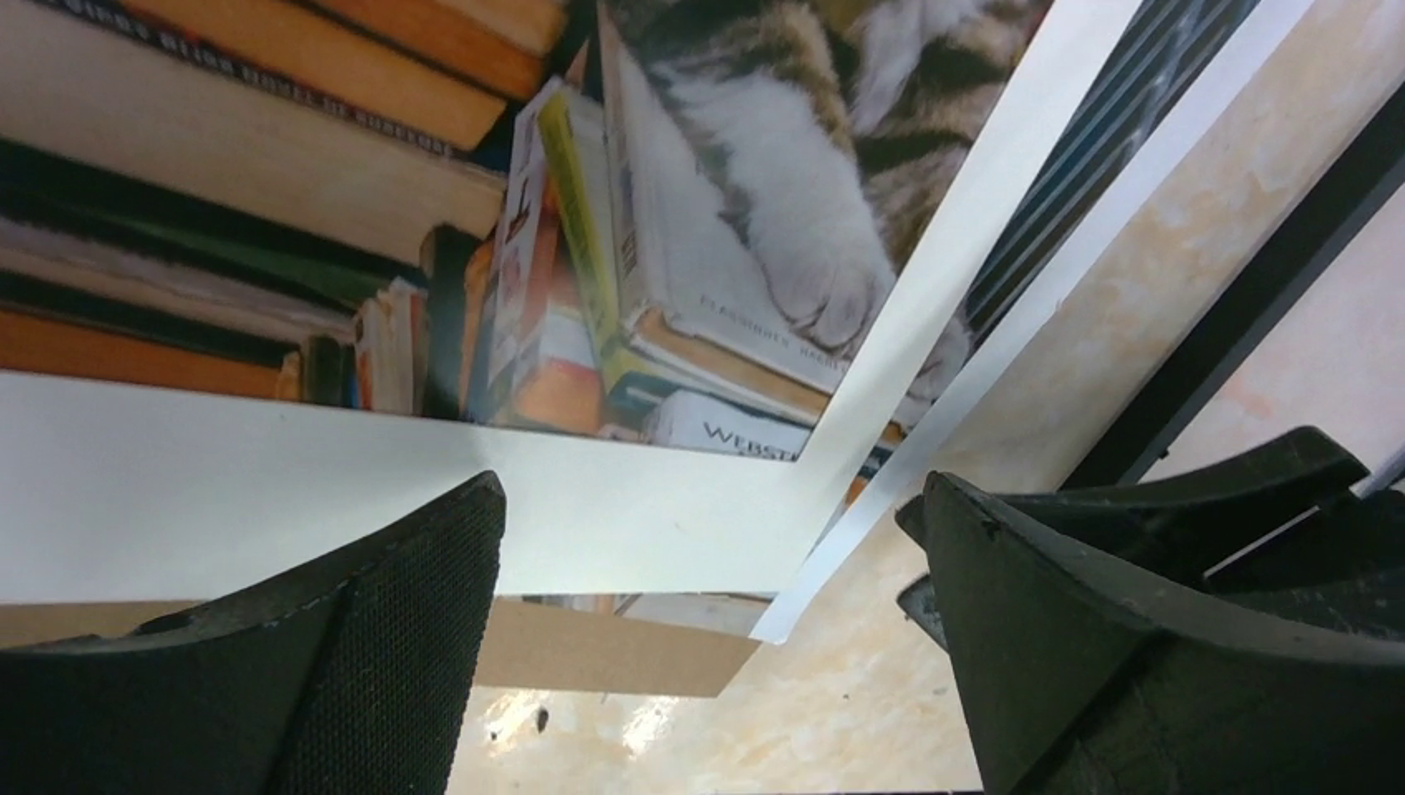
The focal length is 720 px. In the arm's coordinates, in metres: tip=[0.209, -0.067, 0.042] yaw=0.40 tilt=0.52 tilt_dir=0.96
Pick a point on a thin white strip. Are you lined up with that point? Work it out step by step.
Thin white strip: at (1261, 33)
Spot straight below the gripper: (659, 415)
Offset right in the picture ≈ 0.172 m
Offset up in the picture ≈ 0.075 m
Picture right, in the arm's axes = (cos(yaw), sin(yaw)) = (cos(0.40), sin(0.40)) = (0.921, 0.389)
Picture up, in the arm's axes = (-sin(yaw), cos(yaw)) = (-0.389, 0.921)
Move = offset right * picture right + offset up * picture up = 0.172 * (0.921, 0.389) + 0.075 * (-0.389, 0.921) = (0.129, 0.136) m
New position = tip + move = (0.209, -0.067) + (0.129, 0.136) = (0.338, 0.069) m
Length of the move = sqrt(0.129^2 + 0.136^2) = 0.187 m
Lined up (within 0.02 m)? 0.187 >= 0.02, so no
